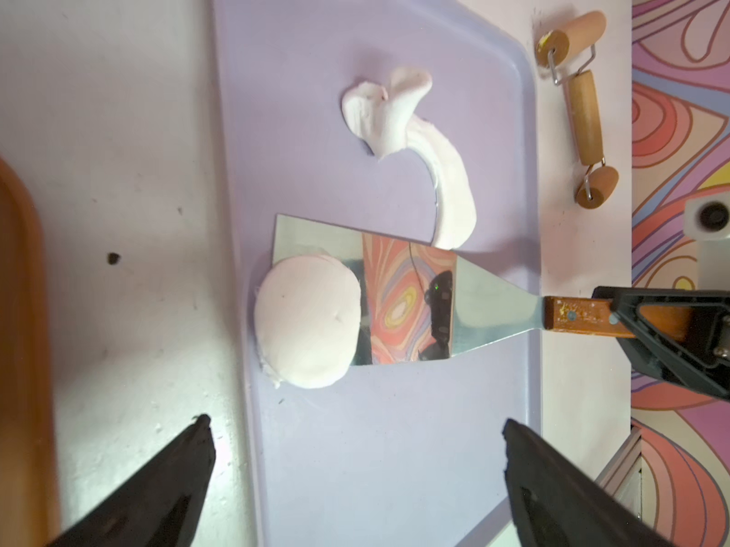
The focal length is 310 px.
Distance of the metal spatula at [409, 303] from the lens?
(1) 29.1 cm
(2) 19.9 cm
(2) 19.9 cm

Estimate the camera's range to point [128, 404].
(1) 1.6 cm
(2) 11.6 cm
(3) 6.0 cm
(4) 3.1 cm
(2) 11.6 cm

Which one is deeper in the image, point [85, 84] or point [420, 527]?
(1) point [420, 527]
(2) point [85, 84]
(1) point [420, 527]

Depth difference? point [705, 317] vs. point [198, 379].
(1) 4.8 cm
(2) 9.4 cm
(2) 9.4 cm

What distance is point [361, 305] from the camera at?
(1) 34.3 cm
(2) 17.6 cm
(2) 17.6 cm

